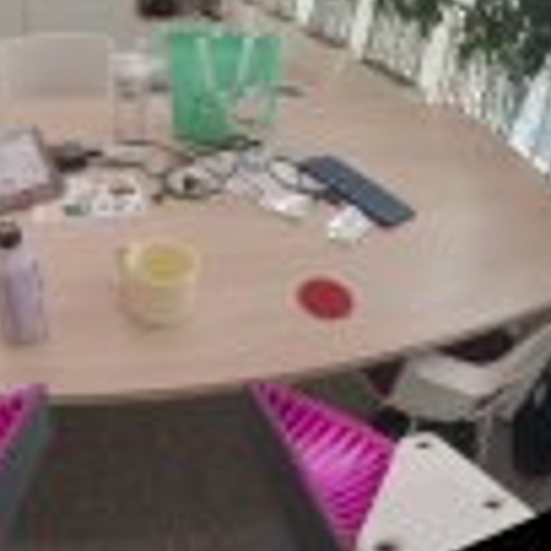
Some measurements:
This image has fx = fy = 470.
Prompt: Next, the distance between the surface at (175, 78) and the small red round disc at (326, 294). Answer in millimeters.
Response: 615

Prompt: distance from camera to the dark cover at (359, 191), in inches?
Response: 40.5

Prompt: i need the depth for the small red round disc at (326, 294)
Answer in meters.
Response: 0.769

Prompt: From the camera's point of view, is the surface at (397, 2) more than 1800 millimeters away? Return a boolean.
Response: True

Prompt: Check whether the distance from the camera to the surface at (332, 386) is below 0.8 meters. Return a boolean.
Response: False

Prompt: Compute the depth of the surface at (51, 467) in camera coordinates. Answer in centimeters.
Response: 117.4

